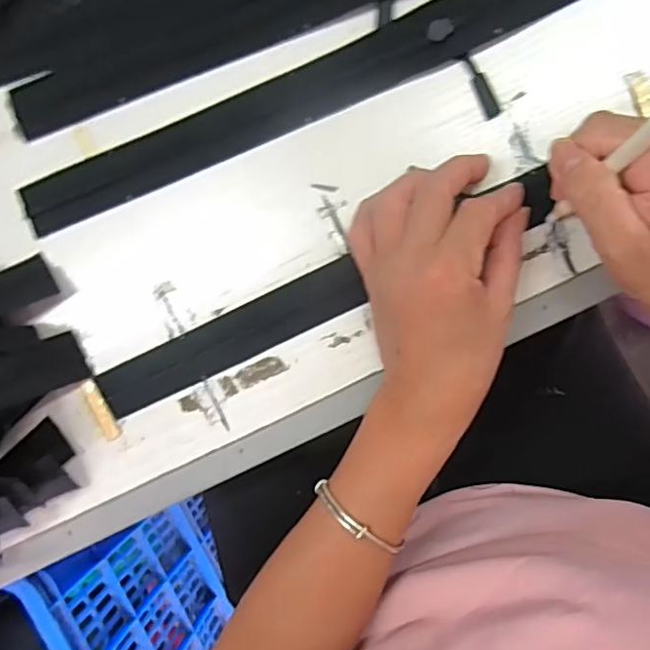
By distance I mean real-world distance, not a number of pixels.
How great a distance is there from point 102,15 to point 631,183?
0.983ft

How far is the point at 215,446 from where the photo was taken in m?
0.368

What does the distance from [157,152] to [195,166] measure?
0.077 feet

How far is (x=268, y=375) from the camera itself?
14.19 inches

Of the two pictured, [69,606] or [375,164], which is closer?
[375,164]

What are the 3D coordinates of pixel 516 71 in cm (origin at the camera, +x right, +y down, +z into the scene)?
(10.7, -14.0, 32.8)

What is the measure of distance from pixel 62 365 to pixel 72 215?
9.1 cm

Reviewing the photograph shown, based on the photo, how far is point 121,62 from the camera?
357 mm

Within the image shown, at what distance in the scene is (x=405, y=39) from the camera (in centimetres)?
33.3

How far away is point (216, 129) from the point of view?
1.175ft

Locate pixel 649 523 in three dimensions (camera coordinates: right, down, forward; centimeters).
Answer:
(21.6, 13.2, 35.9)

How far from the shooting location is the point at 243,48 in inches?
13.71

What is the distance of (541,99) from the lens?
1.074 ft

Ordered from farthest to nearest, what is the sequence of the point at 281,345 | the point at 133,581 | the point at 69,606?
1. the point at 133,581
2. the point at 69,606
3. the point at 281,345

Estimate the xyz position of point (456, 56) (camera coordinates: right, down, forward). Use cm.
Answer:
(7.4, -14.8, 32.9)

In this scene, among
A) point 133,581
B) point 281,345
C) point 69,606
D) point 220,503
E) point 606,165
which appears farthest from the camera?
point 133,581

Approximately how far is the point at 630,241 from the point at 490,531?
0.690 ft

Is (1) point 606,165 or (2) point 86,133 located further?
(2) point 86,133

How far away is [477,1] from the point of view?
0.319m

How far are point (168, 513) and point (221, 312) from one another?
0.588 meters

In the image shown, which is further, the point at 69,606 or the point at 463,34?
the point at 69,606

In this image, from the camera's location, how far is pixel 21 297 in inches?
14.58

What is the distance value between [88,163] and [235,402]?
16.8 centimetres
